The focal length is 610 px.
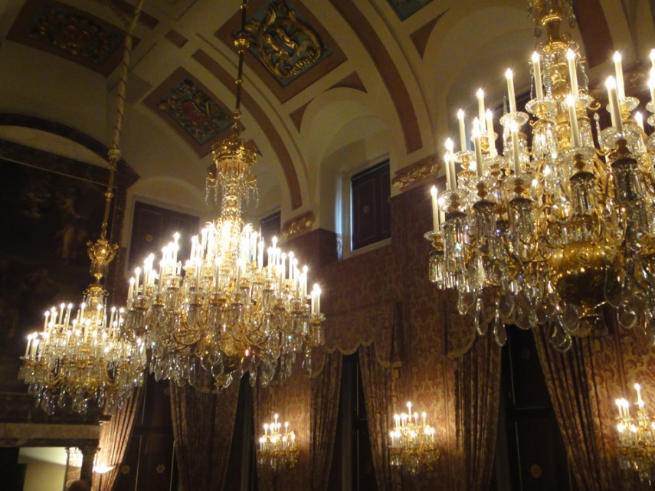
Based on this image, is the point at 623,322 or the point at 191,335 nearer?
the point at 623,322

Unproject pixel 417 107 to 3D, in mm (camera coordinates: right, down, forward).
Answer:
(1204, -1849, 8194)

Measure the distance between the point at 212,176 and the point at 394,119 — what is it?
302 centimetres

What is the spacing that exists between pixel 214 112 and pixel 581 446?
25.9 ft

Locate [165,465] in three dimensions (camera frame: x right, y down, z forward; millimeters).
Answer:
(-2635, 3594, 10186)

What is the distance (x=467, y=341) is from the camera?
265 inches

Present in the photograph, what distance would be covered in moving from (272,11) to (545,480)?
674 cm

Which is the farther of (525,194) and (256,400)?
(256,400)

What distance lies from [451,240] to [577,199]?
2.55 ft

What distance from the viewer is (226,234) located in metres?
5.54

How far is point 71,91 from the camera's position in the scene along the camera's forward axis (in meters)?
10.2

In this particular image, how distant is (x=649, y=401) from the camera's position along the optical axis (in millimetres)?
5203

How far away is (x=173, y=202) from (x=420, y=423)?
6441mm

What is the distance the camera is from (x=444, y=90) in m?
8.11

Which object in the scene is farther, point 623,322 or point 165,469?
point 165,469

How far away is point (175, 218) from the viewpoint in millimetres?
11216

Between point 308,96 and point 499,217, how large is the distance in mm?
6438

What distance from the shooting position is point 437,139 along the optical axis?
802 centimetres

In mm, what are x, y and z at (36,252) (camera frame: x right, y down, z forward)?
(-4291, 102, 9297)

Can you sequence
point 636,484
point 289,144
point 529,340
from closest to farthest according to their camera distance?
point 636,484
point 529,340
point 289,144

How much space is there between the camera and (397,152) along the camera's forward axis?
8.44 m

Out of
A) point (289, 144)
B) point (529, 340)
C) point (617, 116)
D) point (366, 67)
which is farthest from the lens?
point (289, 144)

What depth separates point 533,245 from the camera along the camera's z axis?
3.55m
